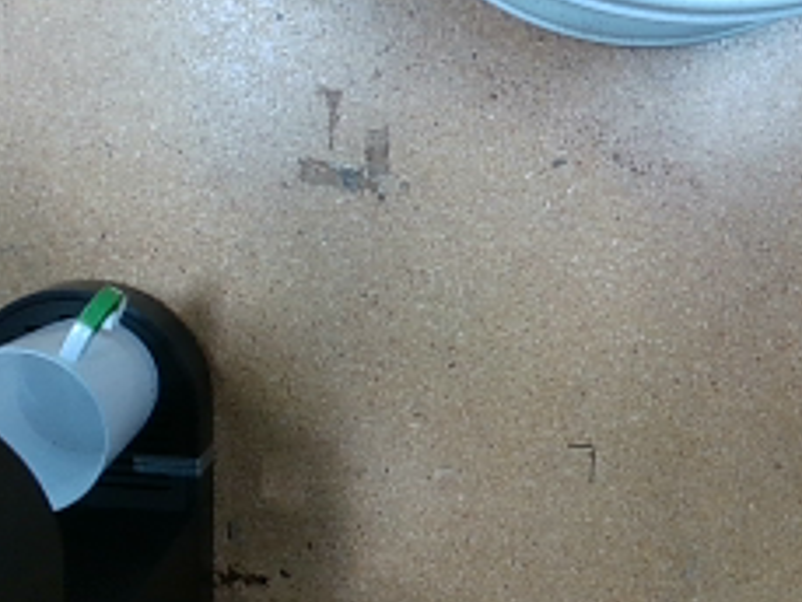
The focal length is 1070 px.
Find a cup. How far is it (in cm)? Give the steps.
Position in the image: (68, 393)
Edges: (23, 336), (127, 440)
Apparent size = sqrt((127 - 23)^2 + (440 - 336)^2) = 147 px
Physical size: about 6.4 cm
Distance from the camera = focal length * physical size / apparent size = 1070 * 6.4 / 147 = 46.6 cm
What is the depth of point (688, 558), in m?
0.569
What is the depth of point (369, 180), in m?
0.529
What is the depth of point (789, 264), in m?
0.534
